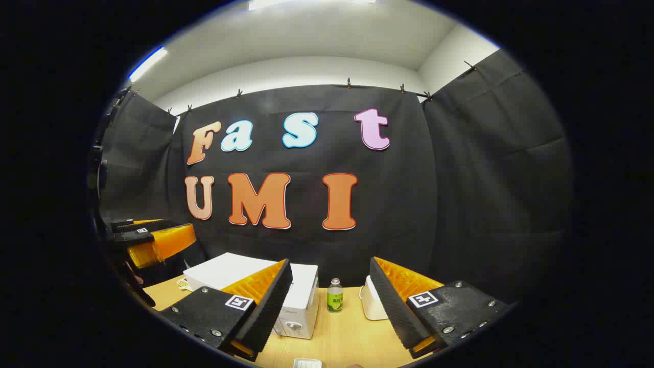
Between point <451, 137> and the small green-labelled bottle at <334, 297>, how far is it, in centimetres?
108.9 cm

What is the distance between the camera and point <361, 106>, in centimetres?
87.7 cm

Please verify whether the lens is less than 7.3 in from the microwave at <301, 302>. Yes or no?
No

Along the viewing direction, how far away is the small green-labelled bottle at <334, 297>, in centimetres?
47.0 cm

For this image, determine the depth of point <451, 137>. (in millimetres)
722 mm

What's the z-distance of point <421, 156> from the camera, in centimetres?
83.9 cm

